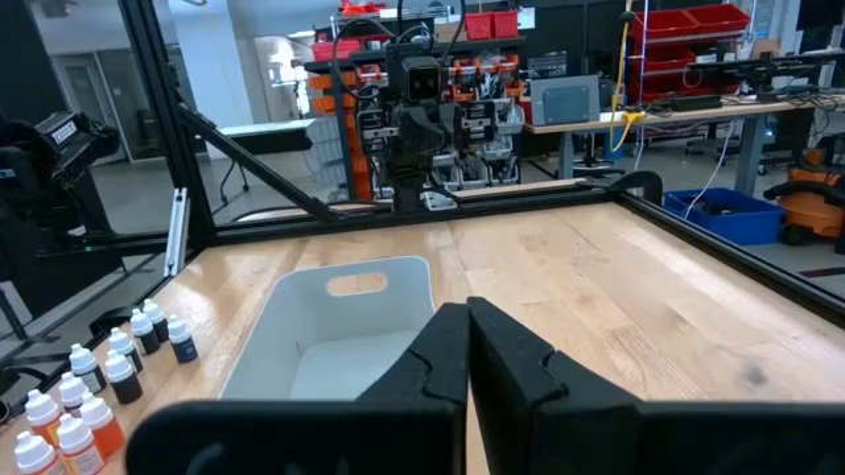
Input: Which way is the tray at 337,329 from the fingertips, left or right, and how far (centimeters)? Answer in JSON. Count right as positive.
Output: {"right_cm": -9.8}
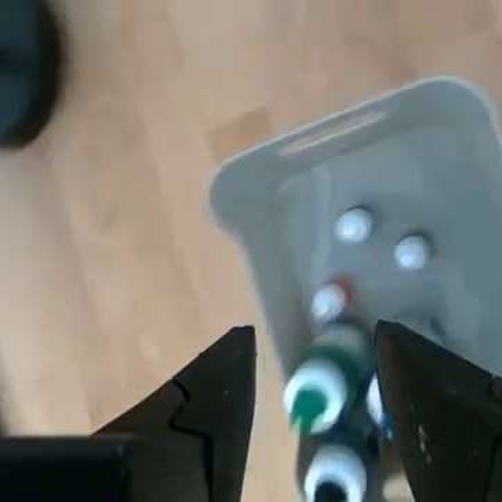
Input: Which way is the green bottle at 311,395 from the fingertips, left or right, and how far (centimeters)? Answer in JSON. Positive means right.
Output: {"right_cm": 0.8}
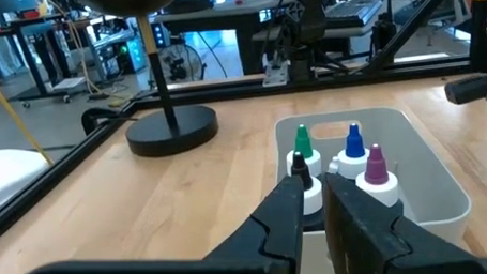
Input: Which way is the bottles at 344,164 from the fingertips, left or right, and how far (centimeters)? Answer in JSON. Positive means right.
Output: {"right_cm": 4.1}
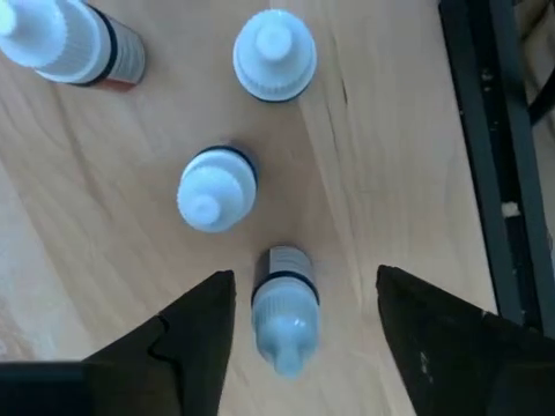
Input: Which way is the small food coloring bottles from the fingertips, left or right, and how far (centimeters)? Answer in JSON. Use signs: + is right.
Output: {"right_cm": -2.0}
